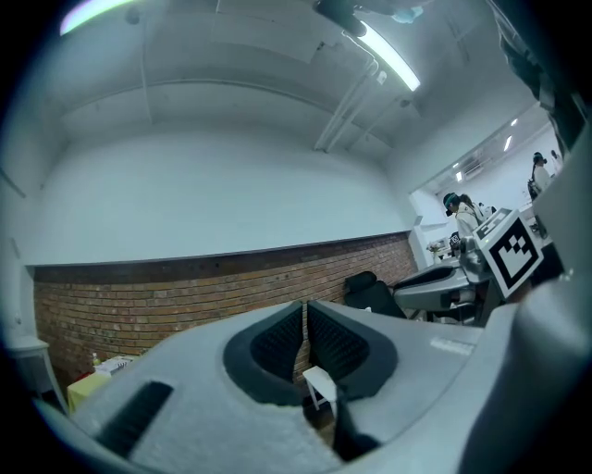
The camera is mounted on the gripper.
Along the viewing direction, how far away is the spot at pixel (293, 261)?
Answer:
121 cm
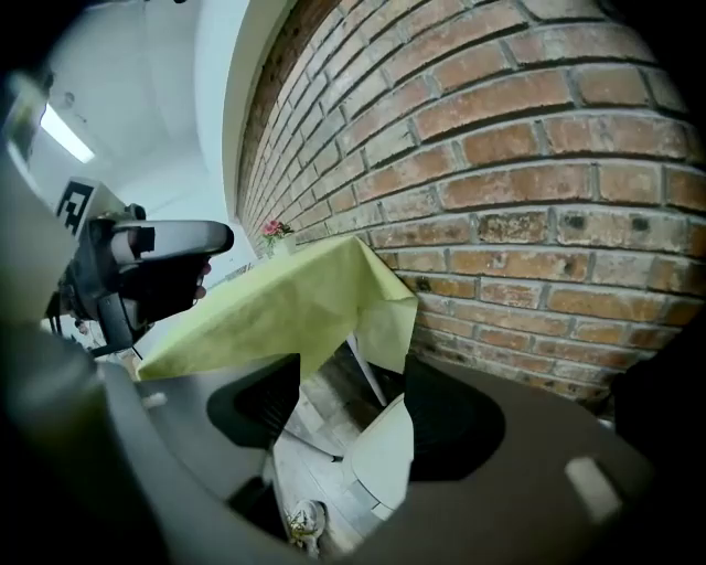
Along the viewing direction, how far away is the spot at pixel (260, 301)?
Answer:
29 cm
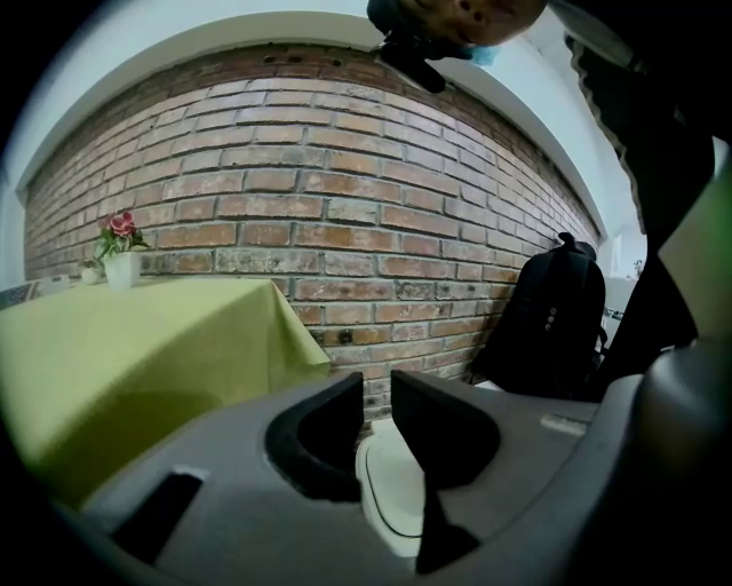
Along the viewing direction, how far away is the spot at pixel (435, 321)?
Answer:
48 cm
